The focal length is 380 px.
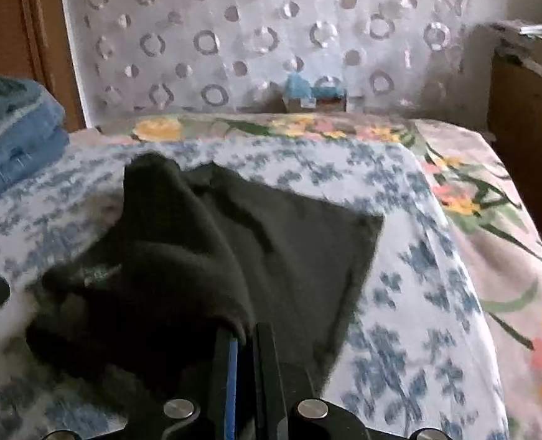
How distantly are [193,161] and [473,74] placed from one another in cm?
191.2

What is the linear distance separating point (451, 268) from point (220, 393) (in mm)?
252

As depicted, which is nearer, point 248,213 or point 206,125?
point 248,213

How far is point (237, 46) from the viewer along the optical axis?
1.964 m

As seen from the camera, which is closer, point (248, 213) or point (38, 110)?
point (248, 213)

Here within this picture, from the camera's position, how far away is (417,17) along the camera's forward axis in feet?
5.612

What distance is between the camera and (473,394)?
183 millimetres

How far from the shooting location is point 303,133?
4.203 feet

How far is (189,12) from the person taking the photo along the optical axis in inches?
74.07

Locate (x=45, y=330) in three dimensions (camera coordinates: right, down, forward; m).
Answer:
(-0.147, 0.071, 0.217)

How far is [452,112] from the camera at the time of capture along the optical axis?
191.7 cm

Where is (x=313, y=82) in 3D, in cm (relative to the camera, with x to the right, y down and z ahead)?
(23.5, -74.5, 201.9)

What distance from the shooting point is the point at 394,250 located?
31.0cm

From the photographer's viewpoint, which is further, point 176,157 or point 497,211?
point 497,211

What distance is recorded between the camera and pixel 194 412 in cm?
7.7

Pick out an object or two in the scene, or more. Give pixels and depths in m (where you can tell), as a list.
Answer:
- black pants (221, 244)
- flowered pink sheet (525, 261): 0.650 m

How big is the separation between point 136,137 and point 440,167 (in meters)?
0.995

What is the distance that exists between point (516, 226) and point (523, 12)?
63.87 inches
